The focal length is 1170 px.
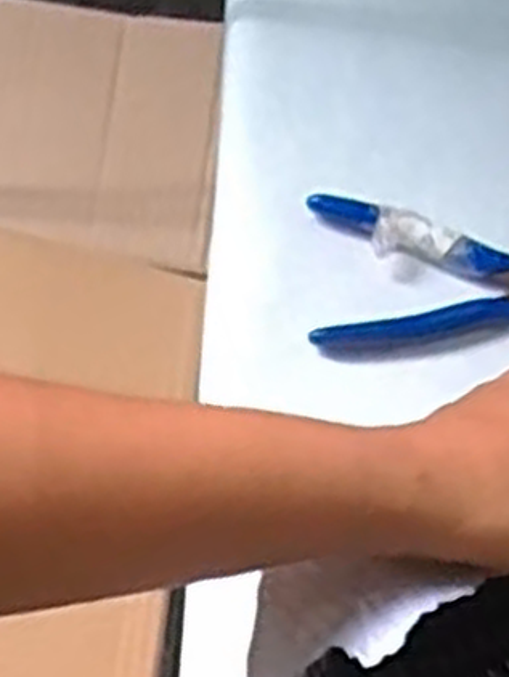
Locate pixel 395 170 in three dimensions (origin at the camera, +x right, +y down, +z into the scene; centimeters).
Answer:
(6.4, -7.6, 53.8)

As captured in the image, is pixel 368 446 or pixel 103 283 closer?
pixel 368 446

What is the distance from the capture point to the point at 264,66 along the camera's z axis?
1.844ft

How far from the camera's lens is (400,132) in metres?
0.55

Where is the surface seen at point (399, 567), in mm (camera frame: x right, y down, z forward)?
(44, 71, 356)

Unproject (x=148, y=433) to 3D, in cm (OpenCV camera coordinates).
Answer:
(-2.8, 2.6, 31.8)

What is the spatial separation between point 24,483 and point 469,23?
14.53 inches

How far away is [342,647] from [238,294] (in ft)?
0.68

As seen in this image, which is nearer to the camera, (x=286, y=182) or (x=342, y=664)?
(x=342, y=664)

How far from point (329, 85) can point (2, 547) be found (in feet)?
1.05

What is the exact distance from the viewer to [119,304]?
0.65 m

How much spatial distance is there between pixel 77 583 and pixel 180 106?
15.30 inches

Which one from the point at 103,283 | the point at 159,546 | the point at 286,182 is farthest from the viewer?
the point at 103,283

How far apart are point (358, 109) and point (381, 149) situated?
0.080ft

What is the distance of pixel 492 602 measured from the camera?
0.36 metres

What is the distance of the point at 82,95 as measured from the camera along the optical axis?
2.208ft

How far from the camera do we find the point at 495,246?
515 mm

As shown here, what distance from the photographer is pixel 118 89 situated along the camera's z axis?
0.68 meters

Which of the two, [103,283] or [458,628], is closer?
[458,628]

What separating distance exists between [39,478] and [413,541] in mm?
109

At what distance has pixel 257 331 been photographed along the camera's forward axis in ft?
1.67

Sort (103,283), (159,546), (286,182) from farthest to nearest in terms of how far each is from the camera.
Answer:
1. (103,283)
2. (286,182)
3. (159,546)

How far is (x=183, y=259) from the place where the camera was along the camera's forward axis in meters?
0.66
